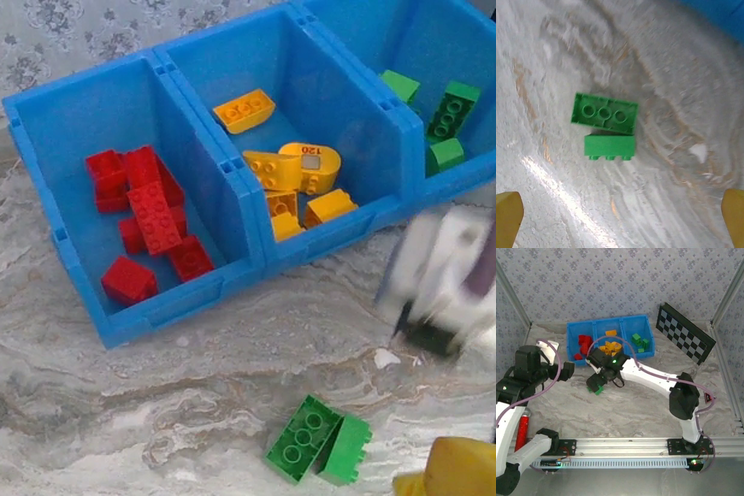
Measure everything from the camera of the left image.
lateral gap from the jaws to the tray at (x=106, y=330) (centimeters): left 6.5
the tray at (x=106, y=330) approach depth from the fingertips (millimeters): 261
